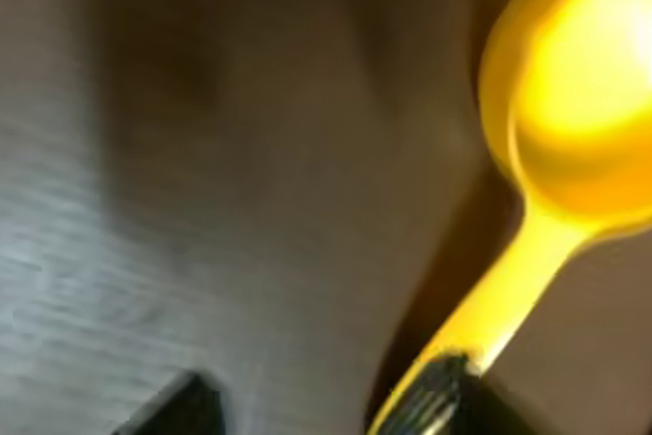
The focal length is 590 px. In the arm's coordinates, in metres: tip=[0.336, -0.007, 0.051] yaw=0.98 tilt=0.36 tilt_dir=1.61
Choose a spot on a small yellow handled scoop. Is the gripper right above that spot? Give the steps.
Small yellow handled scoop: at (627, 55)
Spot straight below the gripper: (261, 267)
Gap right in the image ≈ 0.094 m
Gap up in the image ≈ 0.054 m
Image right, in the arm's axes = (cos(yaw), sin(yaw)) = (cos(0.98), sin(0.98)) = (0.557, 0.830)
Image up, in the arm's axes = (-sin(yaw), cos(yaw)) = (-0.830, 0.557)
Move = gap right × image right + gap up × image up = 0.094 × (0.557, 0.830) + 0.054 × (-0.830, 0.557) = (0.008, 0.108) m
Goal = tip + move = (0.336, -0.007) + (0.008, 0.108) = (0.344, 0.101) m
Distance to move = √(0.008² + 0.108²) = 0.108 m
Lined up (within 0.02 m)? 0.108 ≥ 0.02, so no
